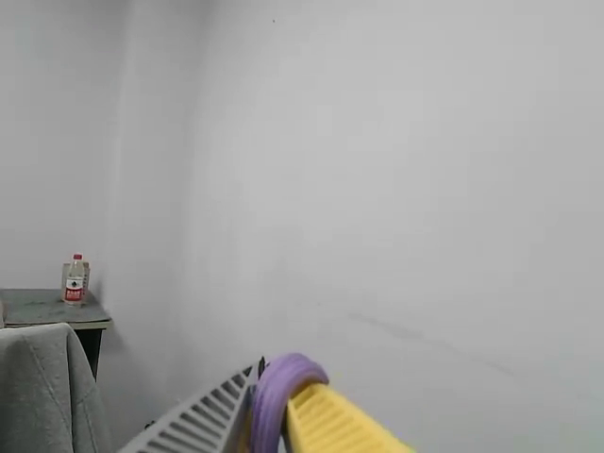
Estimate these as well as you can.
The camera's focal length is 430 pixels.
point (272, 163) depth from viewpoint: 146 centimetres.
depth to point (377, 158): 109 centimetres.
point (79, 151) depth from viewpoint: 194 centimetres.
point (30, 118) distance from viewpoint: 183 centimetres.
